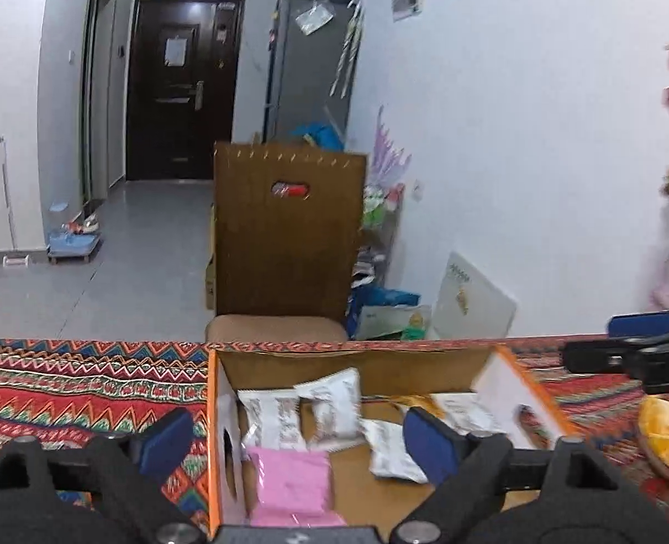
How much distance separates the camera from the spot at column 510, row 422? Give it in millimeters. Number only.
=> 410
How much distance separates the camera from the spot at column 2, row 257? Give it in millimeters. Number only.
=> 2062
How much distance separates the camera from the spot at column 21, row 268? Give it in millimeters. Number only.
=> 2052
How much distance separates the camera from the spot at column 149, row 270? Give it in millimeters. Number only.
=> 2274
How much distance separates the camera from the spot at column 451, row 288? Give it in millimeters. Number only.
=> 1508
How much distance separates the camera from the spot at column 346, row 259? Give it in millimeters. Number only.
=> 1120
